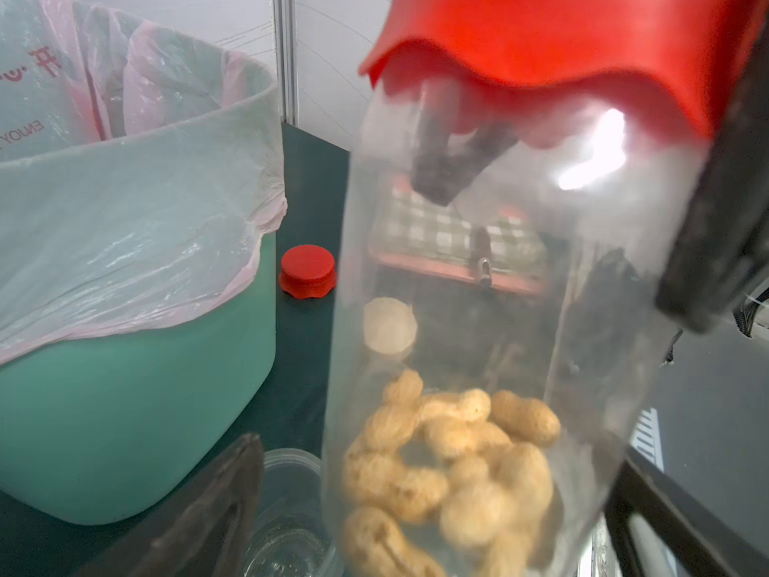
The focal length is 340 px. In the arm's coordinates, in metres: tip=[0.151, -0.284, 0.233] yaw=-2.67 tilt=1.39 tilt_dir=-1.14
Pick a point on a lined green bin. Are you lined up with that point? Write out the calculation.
Lined green bin: at (108, 392)
Where the gripper would land if it went straight down: (428, 456)
Gap right in the image ≈ -0.144 m
Gap up in the image ≈ 0.052 m
Image right, in the arm's axes = (cos(yaw), sin(yaw)) = (cos(-2.67), sin(-2.67)) = (-0.891, -0.454)
Image up, in the arm's axes = (-sin(yaw), cos(yaw)) = (0.454, -0.891)
Move = gap right · image right + gap up · image up = -0.144 · (-0.891, -0.454) + 0.052 · (0.454, -0.891) = (0.152, 0.019) m
New position = tip + move = (0.151, -0.284) + (0.152, 0.019) = (0.303, -0.265) m
Length of the move = √(0.152² + 0.019²) = 0.153 m
Lined up (within 0.02 m)? 0.153 ≥ 0.02, so no
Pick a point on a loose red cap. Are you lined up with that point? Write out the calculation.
Loose red cap: at (307, 271)
Where the gripper would land if it went straight down: (428, 456)
Gap right in the image ≈ -0.113 m
Gap up in the image ≈ 0.281 m
Image right, in the arm's axes = (cos(yaw), sin(yaw)) = (cos(-2.67), sin(-2.67)) = (-0.891, -0.454)
Image up, in the arm's axes = (-sin(yaw), cos(yaw)) = (0.454, -0.891)
Move = gap right · image right + gap up · image up = -0.113 · (-0.891, -0.454) + 0.281 · (0.454, -0.891) = (0.228, -0.199) m
New position = tip + move = (0.151, -0.284) + (0.228, -0.199) = (0.379, -0.483) m
Length of the move = √(0.228² + (-0.199)²) = 0.303 m
Lined up (within 0.02 m)? 0.303 ≥ 0.02, so no
